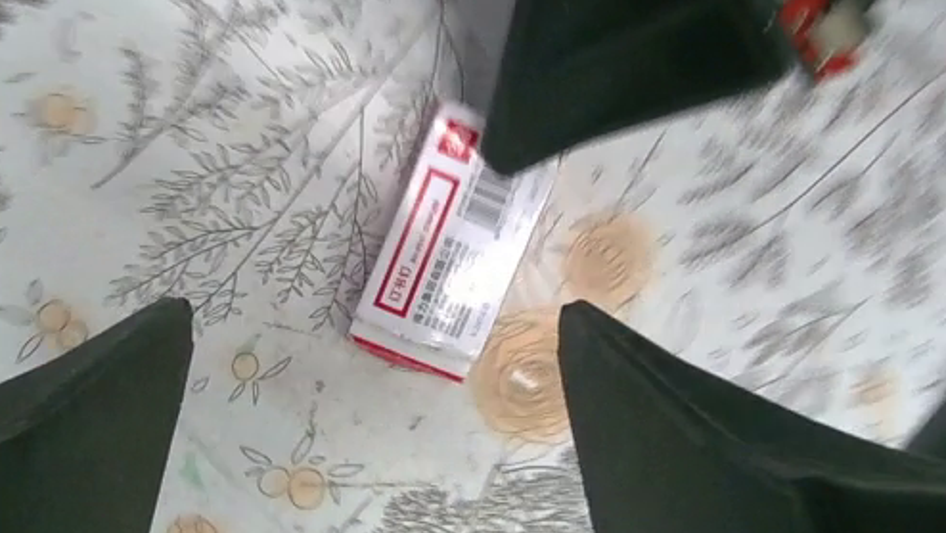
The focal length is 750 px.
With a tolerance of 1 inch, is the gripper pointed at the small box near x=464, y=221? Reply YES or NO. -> NO.
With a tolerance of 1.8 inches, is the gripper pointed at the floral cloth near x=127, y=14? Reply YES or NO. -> NO.
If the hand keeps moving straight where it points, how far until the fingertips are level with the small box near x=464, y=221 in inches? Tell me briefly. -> The small box near x=464, y=221 is 2.2 inches ahead.
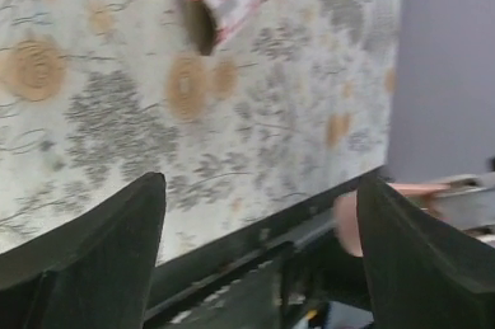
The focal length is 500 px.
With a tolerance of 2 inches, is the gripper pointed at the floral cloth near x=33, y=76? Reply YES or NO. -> NO.
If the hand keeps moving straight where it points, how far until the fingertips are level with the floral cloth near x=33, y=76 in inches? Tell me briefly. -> The floral cloth near x=33, y=76 is 2.7 inches ahead.
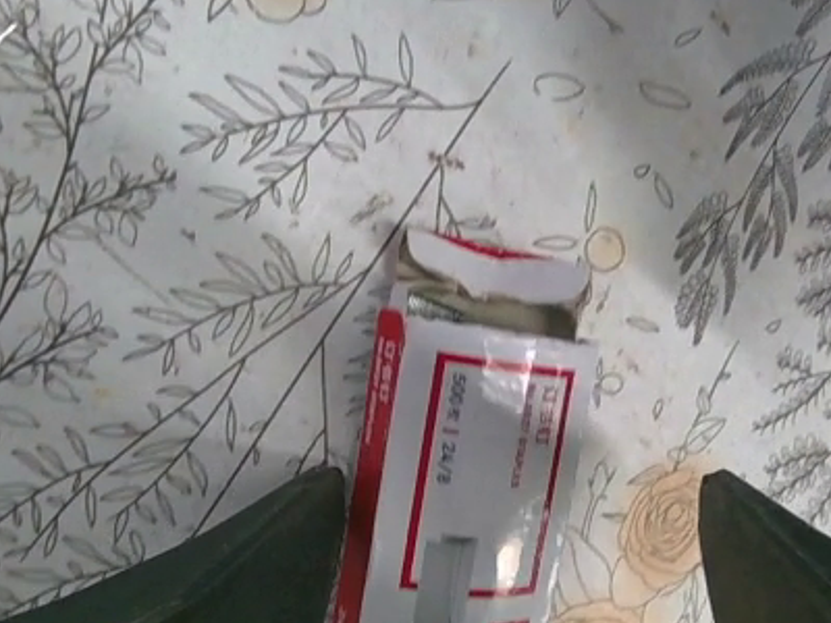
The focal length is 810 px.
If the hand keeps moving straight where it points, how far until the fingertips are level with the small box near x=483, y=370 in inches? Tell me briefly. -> The small box near x=483, y=370 is 0.4 inches ahead.
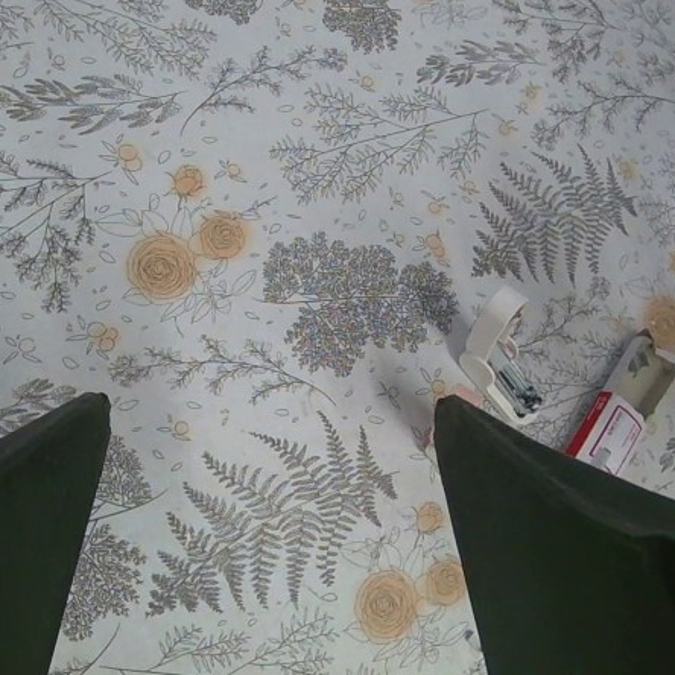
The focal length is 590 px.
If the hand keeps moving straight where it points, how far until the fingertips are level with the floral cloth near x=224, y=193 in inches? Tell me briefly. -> The floral cloth near x=224, y=193 is 8.4 inches ahead.
